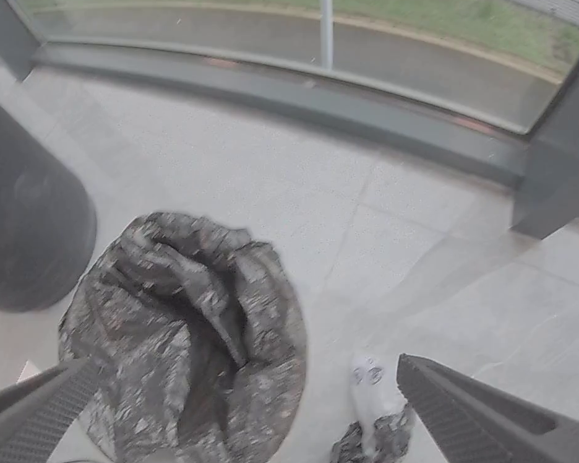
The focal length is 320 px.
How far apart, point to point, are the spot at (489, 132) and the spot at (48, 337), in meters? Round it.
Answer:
0.90 m
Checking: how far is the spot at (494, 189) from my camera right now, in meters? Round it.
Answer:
0.54 m
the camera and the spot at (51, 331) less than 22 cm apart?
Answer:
No
